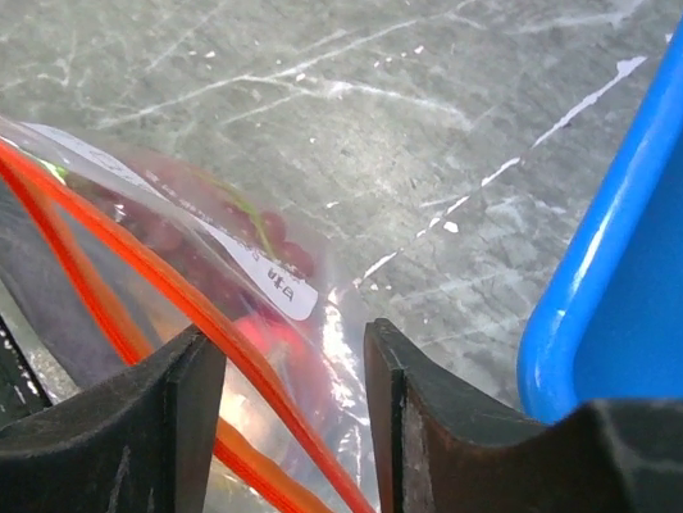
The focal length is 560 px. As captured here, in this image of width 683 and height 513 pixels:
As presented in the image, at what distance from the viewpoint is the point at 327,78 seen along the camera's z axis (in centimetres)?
37.8

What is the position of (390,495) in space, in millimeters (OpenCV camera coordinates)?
(10, 48, 110)

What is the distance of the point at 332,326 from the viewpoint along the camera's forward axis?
0.329 m

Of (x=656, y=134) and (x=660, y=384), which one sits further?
(x=660, y=384)

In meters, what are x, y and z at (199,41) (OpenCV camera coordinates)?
(-0.102, -0.153, 0.391)

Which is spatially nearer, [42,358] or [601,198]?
[601,198]

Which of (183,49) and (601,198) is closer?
(601,198)

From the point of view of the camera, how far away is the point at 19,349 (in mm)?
332

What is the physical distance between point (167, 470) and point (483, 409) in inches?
2.20

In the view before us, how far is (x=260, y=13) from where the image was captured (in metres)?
0.396

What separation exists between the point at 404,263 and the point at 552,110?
14.2cm

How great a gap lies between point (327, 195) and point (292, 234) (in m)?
0.033

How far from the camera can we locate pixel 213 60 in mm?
386

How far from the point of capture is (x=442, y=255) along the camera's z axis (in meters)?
0.339

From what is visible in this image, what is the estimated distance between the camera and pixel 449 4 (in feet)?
1.287

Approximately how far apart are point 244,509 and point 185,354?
0.731 feet

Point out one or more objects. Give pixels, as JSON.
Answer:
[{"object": "zip strip", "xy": [183, 293]}]

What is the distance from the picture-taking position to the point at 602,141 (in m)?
0.358
